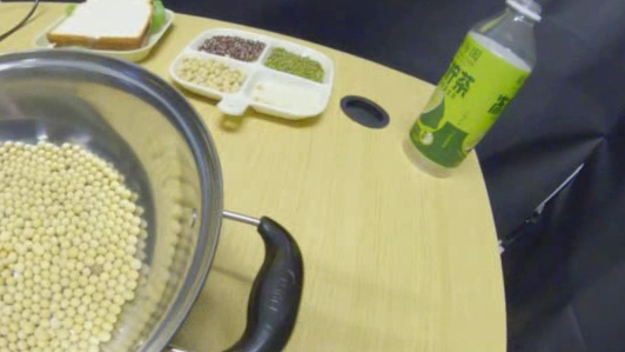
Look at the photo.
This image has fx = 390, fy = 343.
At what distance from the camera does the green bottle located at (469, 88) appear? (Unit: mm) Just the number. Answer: 297
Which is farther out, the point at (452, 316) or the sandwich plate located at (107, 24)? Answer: sandwich plate located at (107, 24)
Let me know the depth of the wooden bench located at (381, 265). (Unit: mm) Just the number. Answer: 269
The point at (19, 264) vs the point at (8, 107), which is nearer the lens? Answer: point at (19, 264)
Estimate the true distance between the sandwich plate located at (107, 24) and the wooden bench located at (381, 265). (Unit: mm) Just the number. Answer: 394
